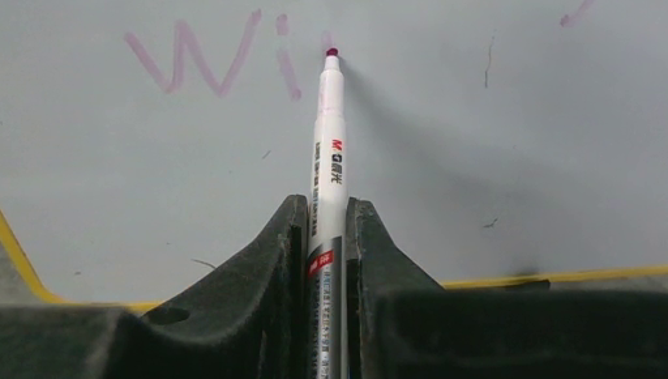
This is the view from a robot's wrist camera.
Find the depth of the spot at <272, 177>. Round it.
23 centimeters
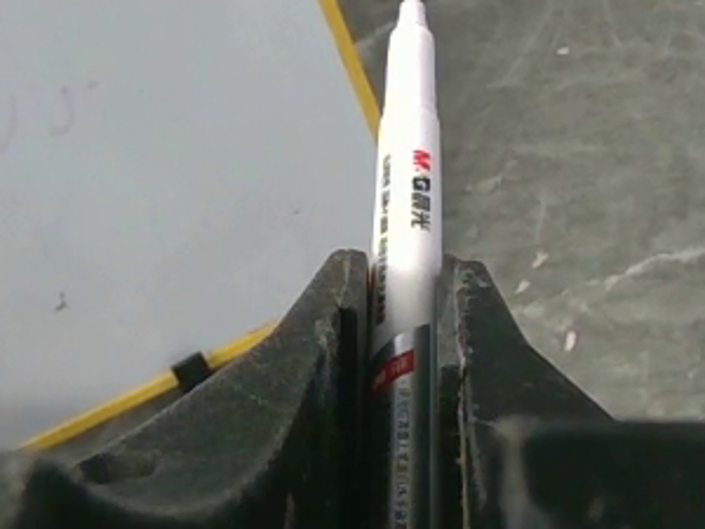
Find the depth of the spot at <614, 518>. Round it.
3 centimeters
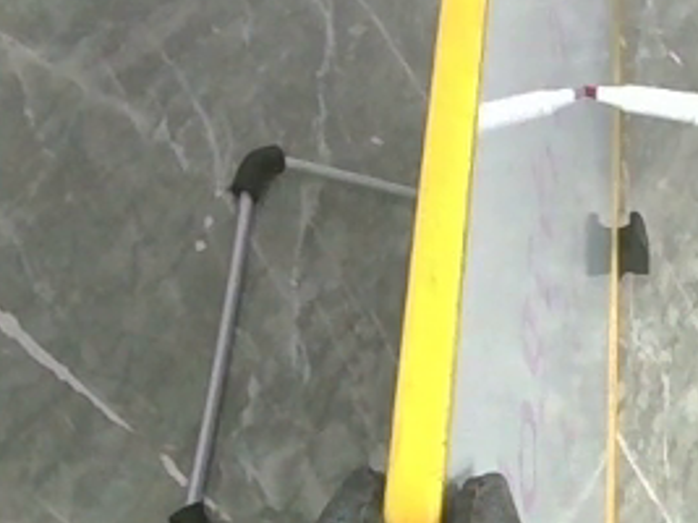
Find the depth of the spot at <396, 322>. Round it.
42 centimeters
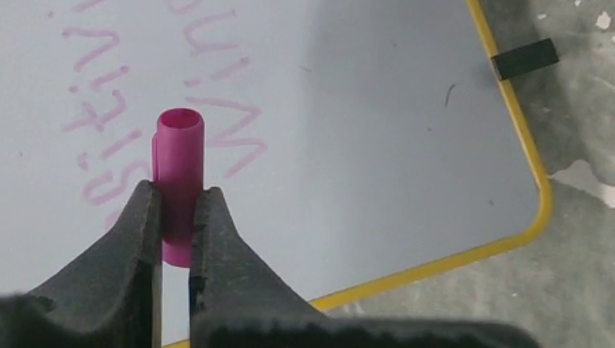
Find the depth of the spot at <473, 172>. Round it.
31 centimeters
